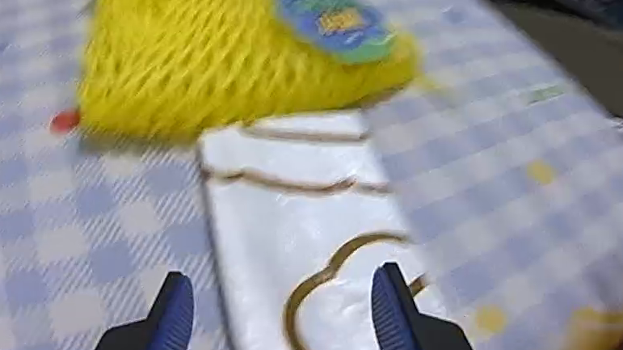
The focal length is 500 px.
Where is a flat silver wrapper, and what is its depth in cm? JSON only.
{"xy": [308, 250], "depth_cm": 17.2}
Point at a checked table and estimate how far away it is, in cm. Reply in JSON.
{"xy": [1, 225], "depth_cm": 17.7}
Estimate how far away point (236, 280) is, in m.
0.166
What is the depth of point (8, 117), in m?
0.219
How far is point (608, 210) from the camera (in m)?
0.210
